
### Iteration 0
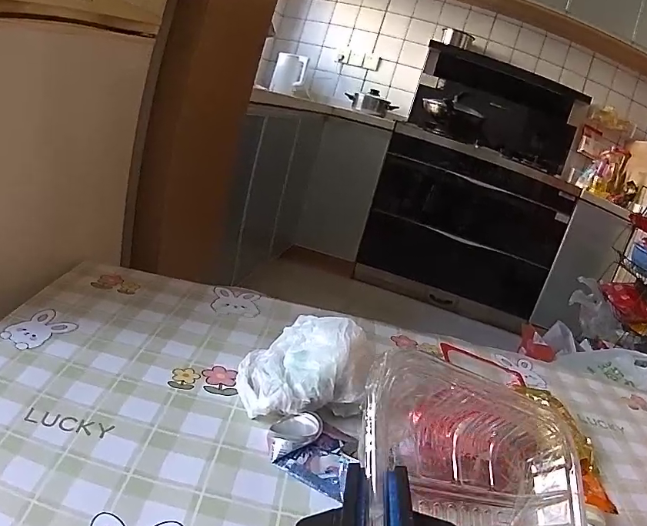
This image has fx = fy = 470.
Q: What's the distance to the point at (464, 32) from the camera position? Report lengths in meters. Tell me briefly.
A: 2.36m or so.
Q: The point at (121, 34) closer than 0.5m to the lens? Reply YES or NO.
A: NO
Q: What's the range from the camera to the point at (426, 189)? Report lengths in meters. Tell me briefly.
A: Maybe 2.20m.

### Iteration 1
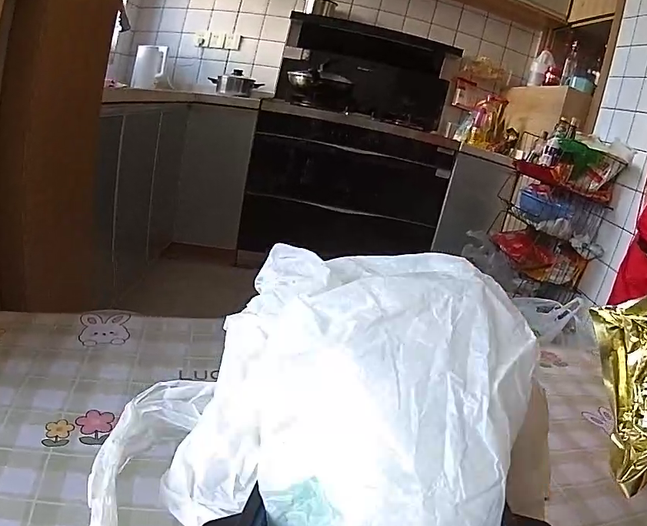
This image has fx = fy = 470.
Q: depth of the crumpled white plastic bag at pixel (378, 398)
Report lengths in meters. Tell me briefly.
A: It's roughly 0.09m from the lens.
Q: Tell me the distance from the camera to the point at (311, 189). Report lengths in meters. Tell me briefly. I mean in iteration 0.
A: About 2.32m.
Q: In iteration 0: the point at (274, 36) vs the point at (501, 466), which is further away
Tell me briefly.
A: The point at (274, 36) is more distant.
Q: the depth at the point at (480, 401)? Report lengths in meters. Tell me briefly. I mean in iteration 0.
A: Estimated at 0.15m.
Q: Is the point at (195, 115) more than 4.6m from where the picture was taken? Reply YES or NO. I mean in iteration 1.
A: NO
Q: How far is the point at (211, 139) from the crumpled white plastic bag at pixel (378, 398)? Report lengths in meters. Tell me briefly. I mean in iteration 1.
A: roughly 2.16m
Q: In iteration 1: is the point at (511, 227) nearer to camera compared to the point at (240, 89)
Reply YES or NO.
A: YES
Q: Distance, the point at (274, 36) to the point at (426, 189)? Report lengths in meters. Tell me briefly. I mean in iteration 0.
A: They're about 1.42m apart.
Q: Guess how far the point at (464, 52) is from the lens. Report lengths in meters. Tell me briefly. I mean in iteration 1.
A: It's roughly 2.49m from the lens.
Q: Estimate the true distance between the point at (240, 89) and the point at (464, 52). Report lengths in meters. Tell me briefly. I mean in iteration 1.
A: Estimated: 1.27m.
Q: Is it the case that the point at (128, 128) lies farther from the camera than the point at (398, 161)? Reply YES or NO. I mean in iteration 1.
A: NO
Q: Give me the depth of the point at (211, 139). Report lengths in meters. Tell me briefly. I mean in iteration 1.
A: Looks like 2.10m.
